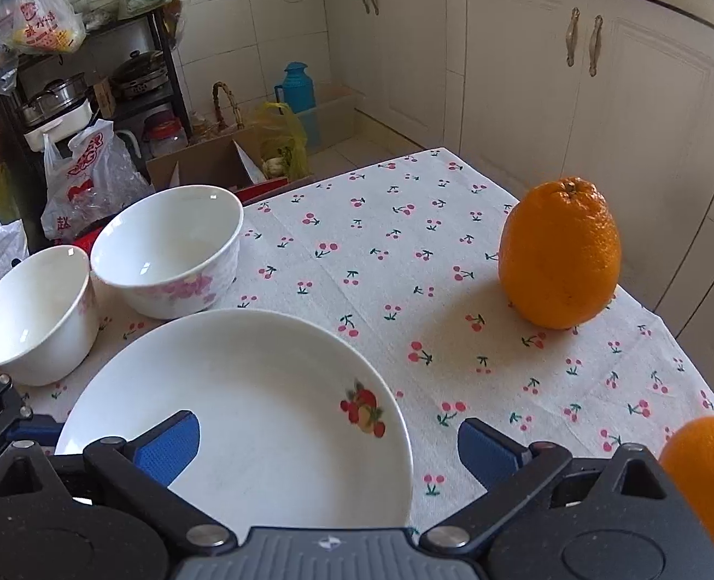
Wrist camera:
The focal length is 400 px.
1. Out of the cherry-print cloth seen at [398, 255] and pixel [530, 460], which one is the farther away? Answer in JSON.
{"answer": "cherry-print cloth seen at [398, 255]"}
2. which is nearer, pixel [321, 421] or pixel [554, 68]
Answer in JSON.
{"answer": "pixel [321, 421]"}
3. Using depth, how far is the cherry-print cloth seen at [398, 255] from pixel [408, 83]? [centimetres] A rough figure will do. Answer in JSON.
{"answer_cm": 121}
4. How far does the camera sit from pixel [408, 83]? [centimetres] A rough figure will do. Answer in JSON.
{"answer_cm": 128}
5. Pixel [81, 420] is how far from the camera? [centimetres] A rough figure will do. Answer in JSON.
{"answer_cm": 18}
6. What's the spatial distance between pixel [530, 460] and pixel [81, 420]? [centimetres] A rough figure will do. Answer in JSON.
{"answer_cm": 22}
